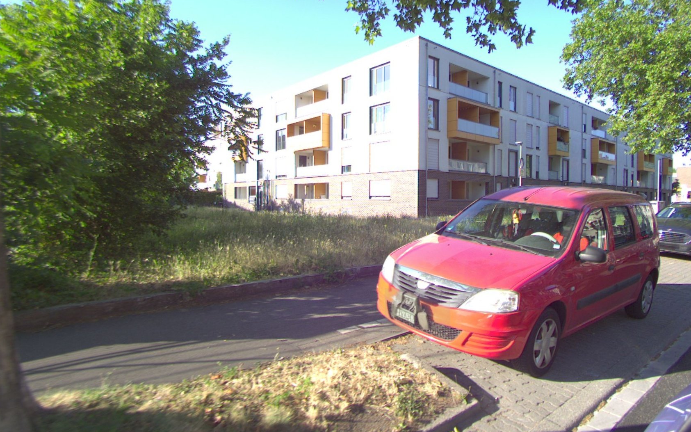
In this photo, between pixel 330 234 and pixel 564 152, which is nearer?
pixel 330 234

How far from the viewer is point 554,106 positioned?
44.7 metres

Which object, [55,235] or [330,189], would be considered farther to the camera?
[330,189]

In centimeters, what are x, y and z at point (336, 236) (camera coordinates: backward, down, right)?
(-1056, 50, -24)

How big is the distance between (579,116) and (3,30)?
54.4 metres

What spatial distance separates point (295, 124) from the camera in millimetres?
41567

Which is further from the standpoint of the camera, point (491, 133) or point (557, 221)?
point (491, 133)

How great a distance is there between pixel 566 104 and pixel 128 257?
48.3 m

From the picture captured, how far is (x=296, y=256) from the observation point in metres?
7.47

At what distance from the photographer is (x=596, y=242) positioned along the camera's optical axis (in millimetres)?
4503

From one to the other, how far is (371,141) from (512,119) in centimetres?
1443

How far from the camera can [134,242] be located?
445 inches

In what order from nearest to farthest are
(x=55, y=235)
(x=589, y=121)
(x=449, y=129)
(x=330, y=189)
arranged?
(x=55, y=235)
(x=449, y=129)
(x=330, y=189)
(x=589, y=121)

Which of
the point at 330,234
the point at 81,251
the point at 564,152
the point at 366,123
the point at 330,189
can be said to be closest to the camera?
the point at 81,251

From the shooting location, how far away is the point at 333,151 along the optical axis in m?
36.6

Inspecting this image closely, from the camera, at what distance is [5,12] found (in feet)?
5.36

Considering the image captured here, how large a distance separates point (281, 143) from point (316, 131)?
804cm

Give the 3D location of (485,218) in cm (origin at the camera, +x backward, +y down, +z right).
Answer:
(-560, 4, 193)

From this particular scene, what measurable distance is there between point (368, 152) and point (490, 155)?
35.8 ft

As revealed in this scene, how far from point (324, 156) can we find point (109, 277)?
35006 millimetres

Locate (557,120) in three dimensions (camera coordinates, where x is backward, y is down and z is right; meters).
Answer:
(-43.22, -9.91, 22.91)

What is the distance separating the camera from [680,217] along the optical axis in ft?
35.2

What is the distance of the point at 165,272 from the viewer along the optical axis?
658 centimetres
